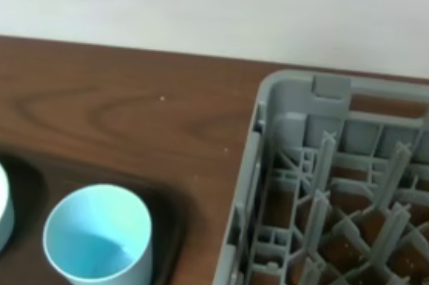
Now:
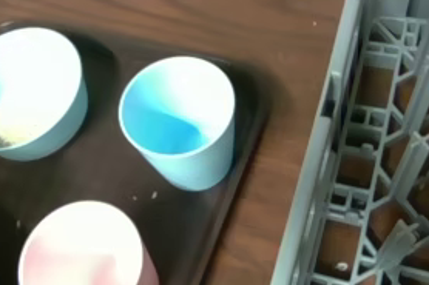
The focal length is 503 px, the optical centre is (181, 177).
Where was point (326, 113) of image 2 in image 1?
[231, 240]
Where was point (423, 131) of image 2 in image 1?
[319, 251]
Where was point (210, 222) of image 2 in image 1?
out of view
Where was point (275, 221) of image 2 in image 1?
out of view
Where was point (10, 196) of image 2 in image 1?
out of view
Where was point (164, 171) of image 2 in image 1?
out of view
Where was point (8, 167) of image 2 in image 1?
out of view
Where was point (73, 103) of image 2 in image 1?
out of view
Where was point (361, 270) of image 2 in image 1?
out of view
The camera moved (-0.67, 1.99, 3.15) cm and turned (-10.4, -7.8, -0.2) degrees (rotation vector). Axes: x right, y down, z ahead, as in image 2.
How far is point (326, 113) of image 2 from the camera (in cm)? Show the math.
Match in image 1: (231, 240)
Lens distortion: small
With the camera's turn undone = (231, 240) rotated by (10.4, 7.8, 0.2) degrees = (301, 149)
Disparity in y = 149 - 113 = 36 px
Pixels from centre = 149 - 177 = -28 px
Depth = (focal length × move down - pixels from centre × move ahead) / disparity = (503 × 1.99 - (-28) × 3.15) / 36 = (1000.97 - (-88.2)) / 36 = 1089.17 / 36 = 30.3 cm
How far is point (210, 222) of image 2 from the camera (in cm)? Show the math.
Match in image 1: out of view, so can't triangulate
Depth by eye ≈ 37.7 cm
